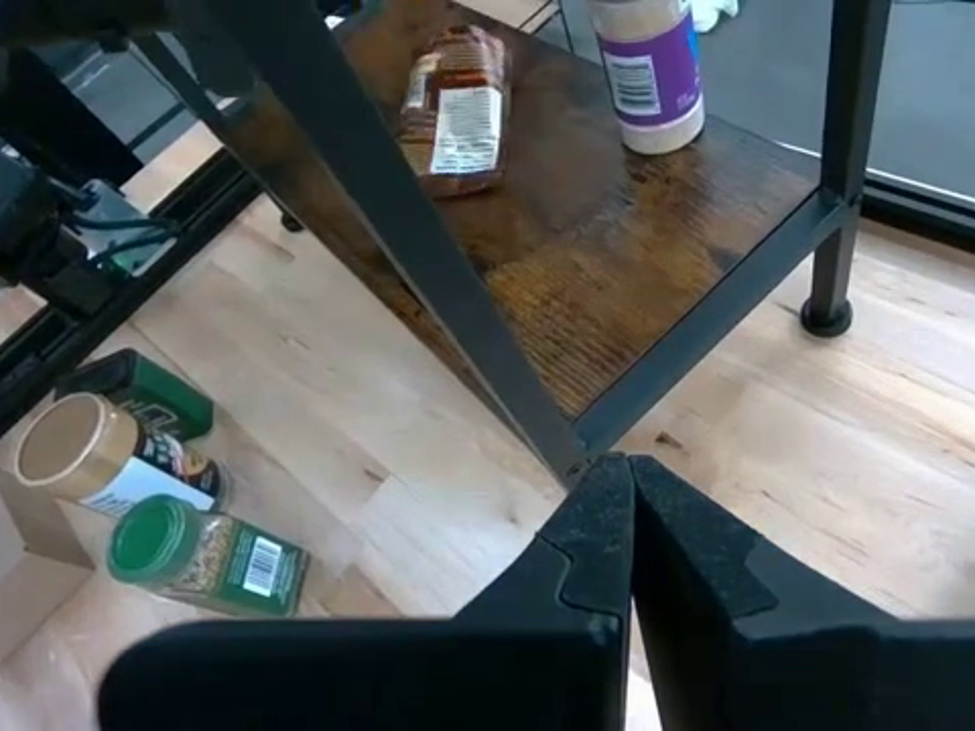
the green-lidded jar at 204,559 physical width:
5 centimetres
